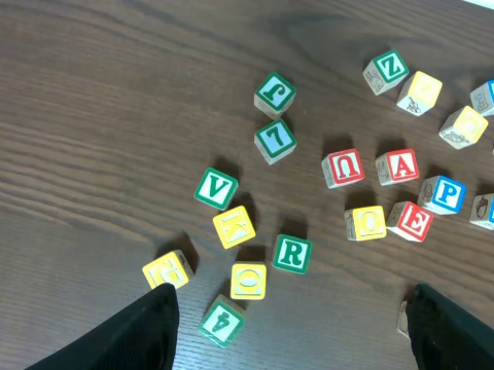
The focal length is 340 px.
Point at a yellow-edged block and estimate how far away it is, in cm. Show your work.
Position in the image: (168, 270)
Opposite edges: (160, 257), (176, 288)
Apparent size = √((176 − 160)² + (288 − 257)²) = 35 px
Physical size ≈ 3.0 cm
Distance = focal length × physical size ÷ apparent size = 340 × 3.0 ÷ 35 = 29.1 cm
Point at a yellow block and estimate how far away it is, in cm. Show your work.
Position in the image: (234, 226)
Opposite edges: (217, 234), (250, 219)
Apparent size = √((250 − 217)² + (234 − 219)²) = 36 px
Physical size ≈ 3.2 cm
Distance = focal length × physical size ÷ apparent size = 340 × 3.2 ÷ 36 = 30.2 cm
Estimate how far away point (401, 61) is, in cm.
34.1
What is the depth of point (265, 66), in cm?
35.3
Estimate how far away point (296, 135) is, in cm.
34.7
